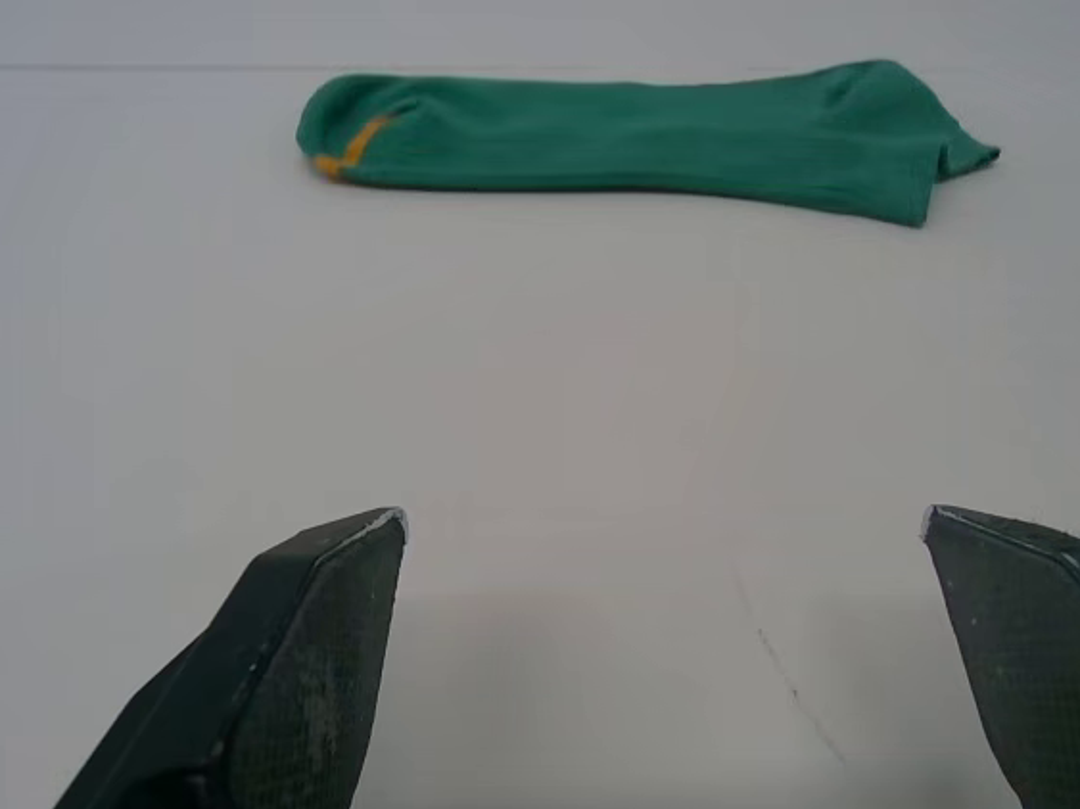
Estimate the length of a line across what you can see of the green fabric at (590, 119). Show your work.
True span: about 22.6 cm
Edges: (312, 99), (996, 150)
Span in the image = sqrt((996 - 312)^2 + (150 - 99)^2) = 686 px
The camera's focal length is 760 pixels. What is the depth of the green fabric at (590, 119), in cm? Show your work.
Depth = focal length * true span / span in the image = 760 * 22.6 / 686 = 25.0 cm
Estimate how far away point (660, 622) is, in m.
0.126
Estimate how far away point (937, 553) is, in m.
0.096
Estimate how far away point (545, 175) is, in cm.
24.0
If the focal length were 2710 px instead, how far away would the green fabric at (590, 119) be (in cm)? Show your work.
Depth = focal length * true span / span in the image = 2710 * 22.6 / 686 = 89.3 cm
